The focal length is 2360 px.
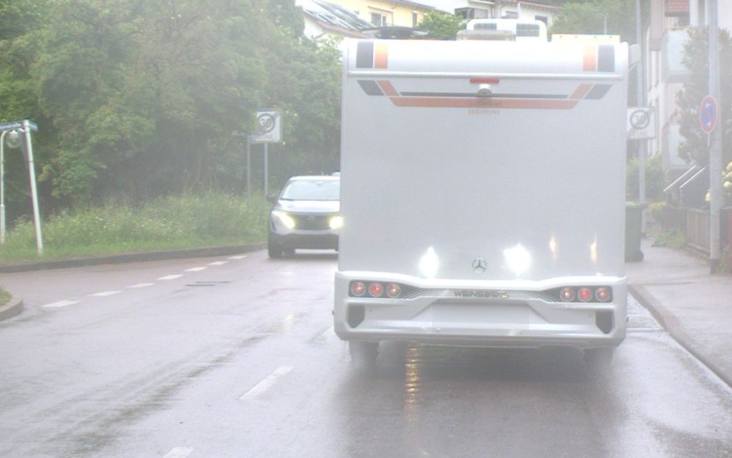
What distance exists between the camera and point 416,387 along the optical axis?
57.3 feet

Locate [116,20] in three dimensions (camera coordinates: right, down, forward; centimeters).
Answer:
(-527, -438, 4988)

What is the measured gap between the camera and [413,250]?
693 inches

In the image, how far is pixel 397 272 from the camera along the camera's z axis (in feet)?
57.6

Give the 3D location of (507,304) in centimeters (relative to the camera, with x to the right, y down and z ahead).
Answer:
(105, 56, 1748)

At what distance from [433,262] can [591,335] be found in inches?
50.9

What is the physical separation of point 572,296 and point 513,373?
28.6 inches

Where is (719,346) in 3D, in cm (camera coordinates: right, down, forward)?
(321, 105, 2134)

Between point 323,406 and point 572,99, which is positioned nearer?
point 323,406

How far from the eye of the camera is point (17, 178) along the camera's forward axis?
69053 millimetres

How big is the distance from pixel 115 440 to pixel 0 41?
157ft

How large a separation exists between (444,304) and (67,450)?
16.7 ft

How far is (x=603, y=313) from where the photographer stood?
57.3 feet

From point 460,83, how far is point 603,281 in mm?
1806

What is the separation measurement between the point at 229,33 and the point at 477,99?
32.2 metres

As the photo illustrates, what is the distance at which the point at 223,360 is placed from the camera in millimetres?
19354

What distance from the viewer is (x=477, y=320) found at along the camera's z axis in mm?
17495

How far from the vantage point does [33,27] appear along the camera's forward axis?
201 ft

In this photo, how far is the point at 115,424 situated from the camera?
46.4 feet
